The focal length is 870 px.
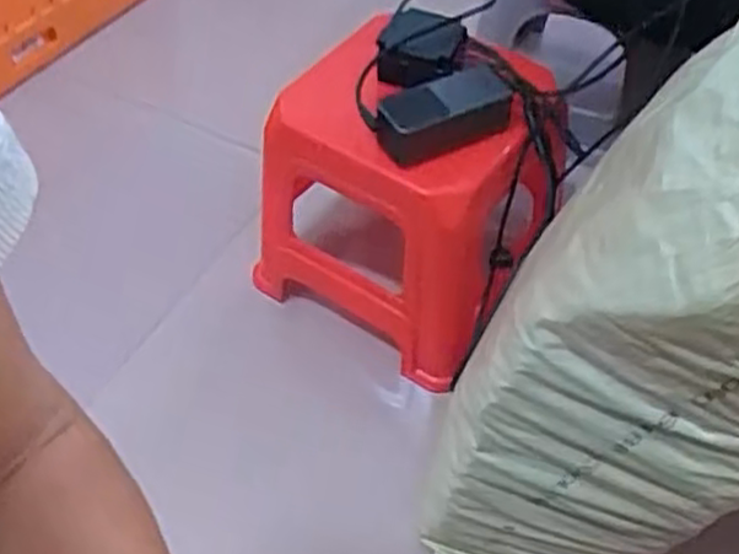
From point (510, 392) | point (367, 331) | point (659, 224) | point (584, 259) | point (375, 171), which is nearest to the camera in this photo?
point (659, 224)

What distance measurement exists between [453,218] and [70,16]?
68.9 centimetres

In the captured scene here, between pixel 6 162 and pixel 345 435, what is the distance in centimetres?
86.9

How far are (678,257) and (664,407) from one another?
130 millimetres

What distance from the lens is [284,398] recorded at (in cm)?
114.1

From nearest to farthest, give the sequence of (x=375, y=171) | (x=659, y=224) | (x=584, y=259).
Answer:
(x=659, y=224) → (x=584, y=259) → (x=375, y=171)

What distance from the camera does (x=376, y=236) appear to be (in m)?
1.150

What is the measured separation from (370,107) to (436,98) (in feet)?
0.248

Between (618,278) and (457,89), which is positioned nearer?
(618,278)

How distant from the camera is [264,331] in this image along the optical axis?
3.631 feet

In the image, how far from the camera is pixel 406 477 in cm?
107.4

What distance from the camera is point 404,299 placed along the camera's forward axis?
0.945 metres

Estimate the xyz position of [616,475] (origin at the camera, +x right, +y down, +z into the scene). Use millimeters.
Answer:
(192, 154, 663)

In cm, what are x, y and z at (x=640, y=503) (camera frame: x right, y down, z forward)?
(21.4, 17.8, 67.4)

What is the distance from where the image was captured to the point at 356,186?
33.96 inches

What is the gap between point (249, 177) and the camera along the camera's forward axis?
1.138 m

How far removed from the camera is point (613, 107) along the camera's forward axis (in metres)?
1.122

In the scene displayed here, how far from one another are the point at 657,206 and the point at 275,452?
2.521ft

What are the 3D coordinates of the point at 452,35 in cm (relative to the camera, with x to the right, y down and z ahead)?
(8.6, -24.9, 90.0)

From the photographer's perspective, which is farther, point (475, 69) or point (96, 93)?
point (96, 93)

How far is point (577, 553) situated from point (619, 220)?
1.214ft

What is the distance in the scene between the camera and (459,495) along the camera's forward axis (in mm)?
781

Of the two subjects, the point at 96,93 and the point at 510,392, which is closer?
the point at 510,392
